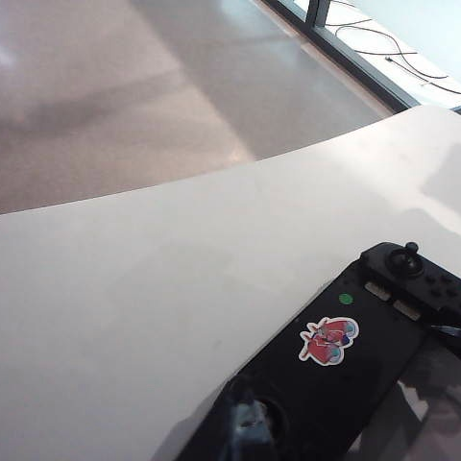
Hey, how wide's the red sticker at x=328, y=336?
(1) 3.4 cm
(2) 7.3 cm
1
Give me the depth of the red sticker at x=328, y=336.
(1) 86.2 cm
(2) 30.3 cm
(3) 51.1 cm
2
